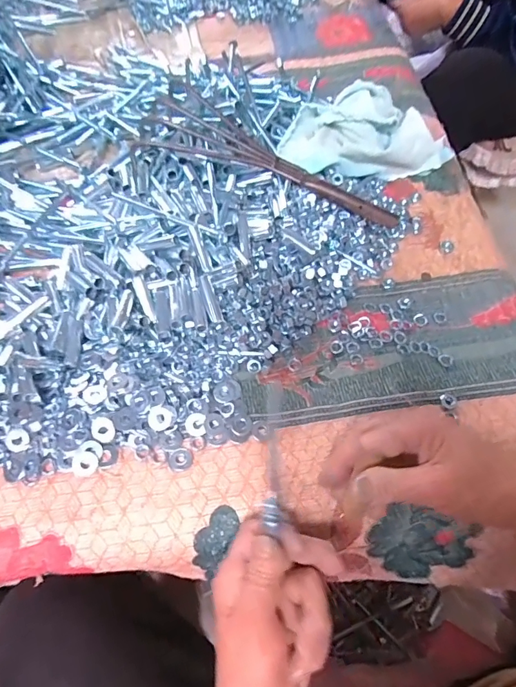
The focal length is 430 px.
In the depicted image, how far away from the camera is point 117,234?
17.42 inches

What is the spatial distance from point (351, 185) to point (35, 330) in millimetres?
373

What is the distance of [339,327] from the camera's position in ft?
1.406

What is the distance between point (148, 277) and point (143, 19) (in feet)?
1.902

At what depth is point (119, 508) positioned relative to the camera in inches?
13.09

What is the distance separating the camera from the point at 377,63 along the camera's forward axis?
0.656 metres

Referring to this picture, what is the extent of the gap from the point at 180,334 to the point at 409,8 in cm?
72.1

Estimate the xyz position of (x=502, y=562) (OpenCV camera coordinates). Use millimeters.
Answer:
(195, 175, 346)

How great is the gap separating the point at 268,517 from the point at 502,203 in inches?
49.15

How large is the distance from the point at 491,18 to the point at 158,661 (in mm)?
955

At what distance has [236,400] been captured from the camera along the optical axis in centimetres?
38.2

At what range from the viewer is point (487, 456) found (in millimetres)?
263

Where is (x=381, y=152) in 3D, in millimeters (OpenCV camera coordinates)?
(136, -211, 478)

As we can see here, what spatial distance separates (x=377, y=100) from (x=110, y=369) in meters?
0.414

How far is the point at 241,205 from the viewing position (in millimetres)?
467

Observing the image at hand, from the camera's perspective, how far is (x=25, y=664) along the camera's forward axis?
302 mm

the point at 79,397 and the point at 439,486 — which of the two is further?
the point at 79,397

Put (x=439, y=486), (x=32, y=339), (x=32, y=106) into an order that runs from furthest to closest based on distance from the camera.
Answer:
(x=32, y=106), (x=32, y=339), (x=439, y=486)

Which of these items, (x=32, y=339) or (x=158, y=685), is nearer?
(x=158, y=685)

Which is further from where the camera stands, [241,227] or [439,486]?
[241,227]

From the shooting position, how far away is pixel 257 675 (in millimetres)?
262

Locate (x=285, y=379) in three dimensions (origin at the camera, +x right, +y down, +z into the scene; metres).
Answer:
(0.025, 0.034, 0.400)

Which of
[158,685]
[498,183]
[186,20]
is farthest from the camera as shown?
[498,183]
